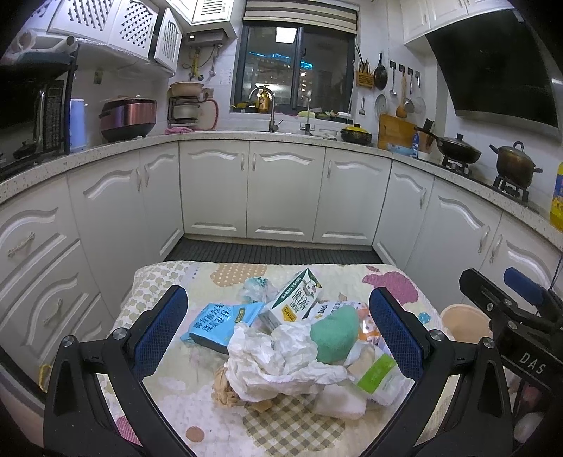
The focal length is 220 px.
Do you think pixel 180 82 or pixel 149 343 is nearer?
pixel 149 343

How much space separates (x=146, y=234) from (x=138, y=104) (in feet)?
2.181

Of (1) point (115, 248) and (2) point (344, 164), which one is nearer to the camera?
(1) point (115, 248)

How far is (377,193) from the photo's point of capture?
4.441 ft

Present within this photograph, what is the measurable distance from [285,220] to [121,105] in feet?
4.015

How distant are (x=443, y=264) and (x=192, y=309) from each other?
982 mm

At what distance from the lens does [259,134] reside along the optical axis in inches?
46.40

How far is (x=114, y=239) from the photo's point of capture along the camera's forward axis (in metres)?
0.671

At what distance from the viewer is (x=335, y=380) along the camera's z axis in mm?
167

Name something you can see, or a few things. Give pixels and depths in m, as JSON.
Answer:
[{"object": "green-and-white milk carton", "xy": [296, 295], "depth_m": 0.314}, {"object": "blue packet", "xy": [222, 320], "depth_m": 0.259}, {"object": "speckled counter", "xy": [197, 135], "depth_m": 1.163}, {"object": "crumpled white paper", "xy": [278, 362], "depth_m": 0.183}, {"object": "dark mat", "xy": [271, 251], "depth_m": 1.463}, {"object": "green sponge", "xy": [334, 334], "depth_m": 0.224}]

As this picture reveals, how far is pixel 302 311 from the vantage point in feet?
1.011

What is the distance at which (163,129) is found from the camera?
1.438 meters

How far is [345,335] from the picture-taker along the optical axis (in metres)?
0.223

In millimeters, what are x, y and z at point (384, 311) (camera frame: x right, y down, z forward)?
(52, 40, 92)

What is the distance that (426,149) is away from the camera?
1.266 m

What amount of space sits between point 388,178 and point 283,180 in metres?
0.720

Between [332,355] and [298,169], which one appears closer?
[332,355]

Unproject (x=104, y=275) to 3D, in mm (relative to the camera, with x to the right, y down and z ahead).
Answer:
(-650, 165, 605)
